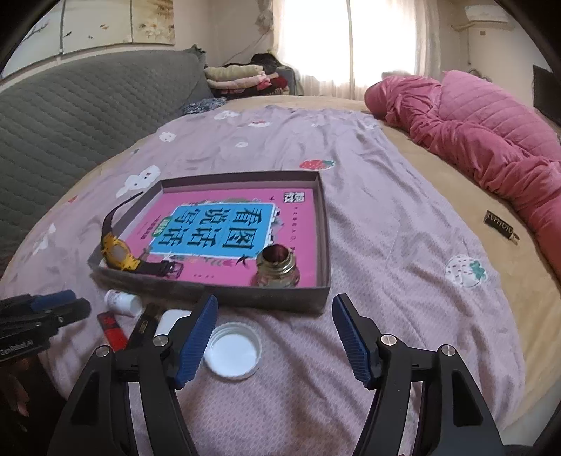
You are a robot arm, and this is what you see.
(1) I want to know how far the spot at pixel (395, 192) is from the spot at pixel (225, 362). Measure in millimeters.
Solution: Estimated: 363 millimeters.
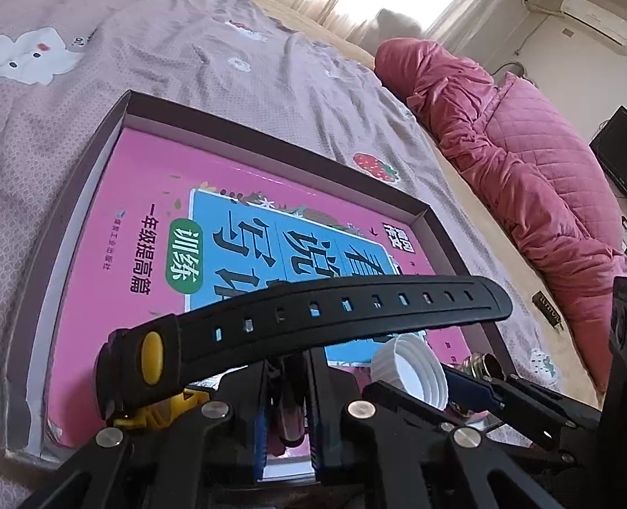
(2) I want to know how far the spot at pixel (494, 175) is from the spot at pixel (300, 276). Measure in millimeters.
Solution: Estimated: 725 millimeters.
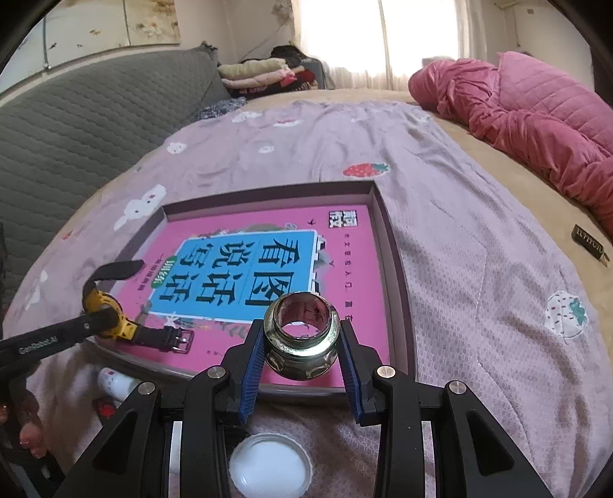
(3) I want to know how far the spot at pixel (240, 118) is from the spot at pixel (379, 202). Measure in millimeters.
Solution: Estimated: 767 millimeters.
